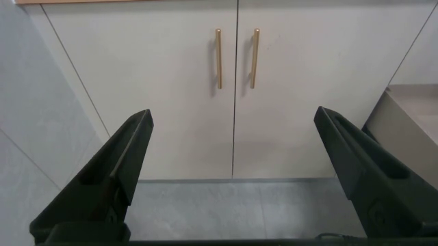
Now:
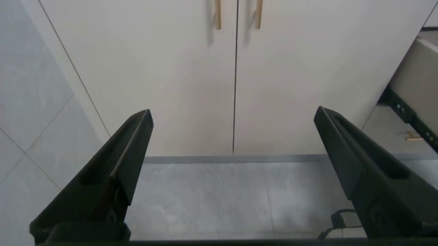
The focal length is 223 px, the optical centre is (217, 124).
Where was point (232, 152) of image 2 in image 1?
[231, 175]
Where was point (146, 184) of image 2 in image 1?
[154, 203]
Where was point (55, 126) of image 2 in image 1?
[81, 161]
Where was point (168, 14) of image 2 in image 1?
[179, 76]
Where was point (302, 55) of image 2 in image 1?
[291, 104]
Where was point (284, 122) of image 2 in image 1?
[277, 153]
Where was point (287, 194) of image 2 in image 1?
[280, 212]
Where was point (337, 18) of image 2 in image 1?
[318, 78]
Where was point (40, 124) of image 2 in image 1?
[70, 162]
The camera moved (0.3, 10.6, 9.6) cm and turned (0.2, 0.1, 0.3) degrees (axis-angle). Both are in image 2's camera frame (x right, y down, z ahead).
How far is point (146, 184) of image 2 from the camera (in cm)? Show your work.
In image 1: (154, 203)
Lens distortion: small
Without the rotation = (154, 203) rotated by (-0.2, -0.1, -0.3) degrees = (154, 204)
Disparity in y = 204 - 184 = 20 px
Pixels from centre = 204 - 124 = 80 px
Depth = (focal length * move down - pixels from centre * move ahead) / disparity = (223 * 10.6 - 80 * 9.6) / 20 = (2363.8 - 768) / 20 = 1595.8 / 20 = 79.8 cm
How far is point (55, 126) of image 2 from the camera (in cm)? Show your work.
In image 1: (81, 161)
Lens distortion: small
Without the rotation = (81, 161) rotated by (-0.2, -0.1, -0.3) degrees = (81, 163)
Disparity in y = 163 - 126 = 37 px
Pixels from centre = 163 - 124 = 39 px
Depth = (focal length * move down - pixels from centre * move ahead) / disparity = (223 * 10.6 - 39 * 9.6) / 37 = (2363.8 - 374.4) / 37 = 1989.4 / 37 = 53.8 cm
